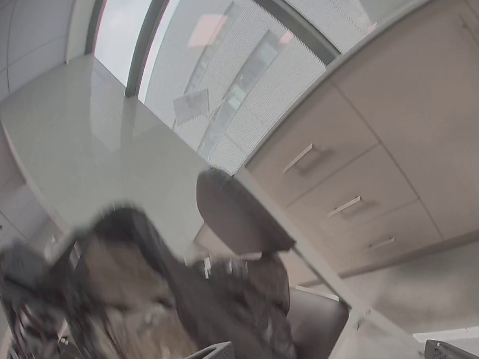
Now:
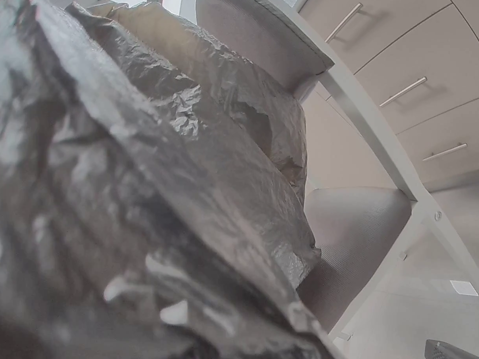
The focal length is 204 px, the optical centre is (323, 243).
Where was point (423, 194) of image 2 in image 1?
[356, 302]
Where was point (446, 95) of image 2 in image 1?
[376, 207]
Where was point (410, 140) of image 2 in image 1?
[352, 236]
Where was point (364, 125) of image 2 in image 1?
[316, 269]
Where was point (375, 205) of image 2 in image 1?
[326, 312]
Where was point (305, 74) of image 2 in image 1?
[281, 248]
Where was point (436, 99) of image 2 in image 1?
[369, 209]
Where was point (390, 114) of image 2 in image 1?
[336, 220]
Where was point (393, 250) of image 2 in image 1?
[339, 340]
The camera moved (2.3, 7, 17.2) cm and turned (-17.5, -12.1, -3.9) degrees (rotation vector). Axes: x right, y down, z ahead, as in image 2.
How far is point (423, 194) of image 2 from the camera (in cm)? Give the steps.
Match in image 1: (356, 302)
Lens distortion: too large to triangulate
Estimated depth ≈ 25.8 cm
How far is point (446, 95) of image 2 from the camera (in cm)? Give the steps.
Match in image 1: (376, 207)
Lens distortion: too large to triangulate
Estimated depth ≈ 39.7 cm
